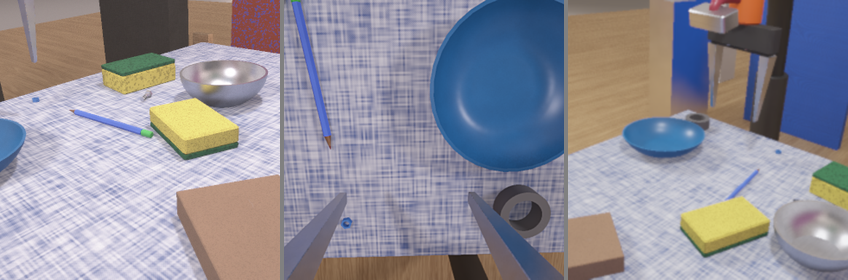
1. From the camera's point of view, is the bowl at (x=515, y=83) more than 9cm away? Answer in JSON.
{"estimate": true}
2. Distance from the bowl at (x=515, y=83) to the pencil at (x=312, y=70) in centimeters? Answer in JSON.
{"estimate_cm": 18.2}
3. Is the pencil at (x=312, y=70) farther from the camera than the nut at (x=345, y=225), or is it the other way around? Answer in JSON.
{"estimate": "nut"}
4. Tell me the distance from the viewpoint to pixel (x=387, y=69). I need it in centimeters. Answer in JSON.
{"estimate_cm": 21.0}
5. I need the depth offset of pixel (x=516, y=215) relative to pixel (x=467, y=61), please. I need it in centimeters. Answer in JSON.
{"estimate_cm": 4.3}
6. Give the depth of pixel (x=423, y=78) relative to the camera. I need it in centimeters. Answer in JSON.
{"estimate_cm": 21.5}
7. From this vantage point, how far off is pixel (x=546, y=50) in centimeters? Answer in JSON.
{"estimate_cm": 21.1}
